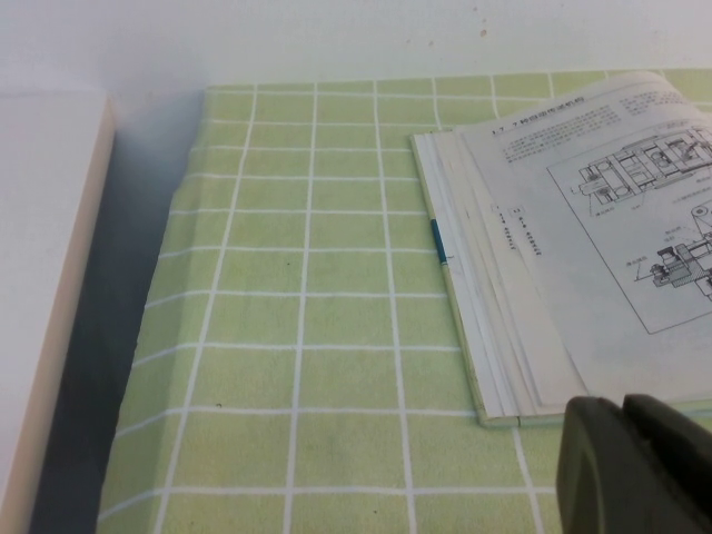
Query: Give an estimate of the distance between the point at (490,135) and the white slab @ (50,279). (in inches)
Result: 11.8
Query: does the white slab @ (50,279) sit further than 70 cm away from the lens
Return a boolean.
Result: False
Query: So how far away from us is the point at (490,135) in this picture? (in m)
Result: 0.472
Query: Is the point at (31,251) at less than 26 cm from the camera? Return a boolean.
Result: False
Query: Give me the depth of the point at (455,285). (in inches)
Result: 14.2
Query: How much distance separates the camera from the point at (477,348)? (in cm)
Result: 32.4
